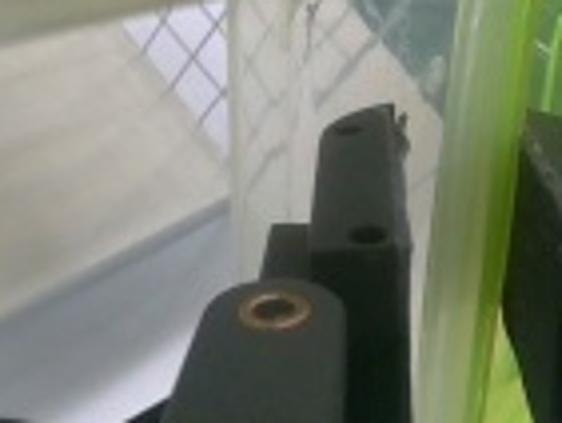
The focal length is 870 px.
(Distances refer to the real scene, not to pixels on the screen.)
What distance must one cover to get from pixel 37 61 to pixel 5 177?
0.249ft

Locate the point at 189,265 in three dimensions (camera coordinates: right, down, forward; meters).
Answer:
(-0.043, 0.027, 0.440)

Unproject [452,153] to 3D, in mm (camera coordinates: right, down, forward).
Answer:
(20, -7, 100)

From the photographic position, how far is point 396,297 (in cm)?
8.4

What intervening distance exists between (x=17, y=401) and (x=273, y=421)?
0.317 metres

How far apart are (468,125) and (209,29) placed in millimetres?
467

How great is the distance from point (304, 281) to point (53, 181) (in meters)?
0.345

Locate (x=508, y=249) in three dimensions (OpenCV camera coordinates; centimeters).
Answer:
(2.7, 0.5, 10.1)

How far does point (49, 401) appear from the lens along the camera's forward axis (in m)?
0.363

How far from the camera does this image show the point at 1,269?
37.1cm

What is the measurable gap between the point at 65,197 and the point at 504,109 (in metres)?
0.334

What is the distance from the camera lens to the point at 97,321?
1.297ft

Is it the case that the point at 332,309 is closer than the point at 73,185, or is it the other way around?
the point at 332,309

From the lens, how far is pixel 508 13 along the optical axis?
0.310 feet

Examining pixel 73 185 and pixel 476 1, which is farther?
pixel 73 185

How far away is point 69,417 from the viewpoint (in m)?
0.364

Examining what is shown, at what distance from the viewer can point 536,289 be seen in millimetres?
90

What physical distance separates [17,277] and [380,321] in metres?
0.312

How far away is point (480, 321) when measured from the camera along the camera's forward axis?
104 mm

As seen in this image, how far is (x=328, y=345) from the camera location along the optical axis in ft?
0.234
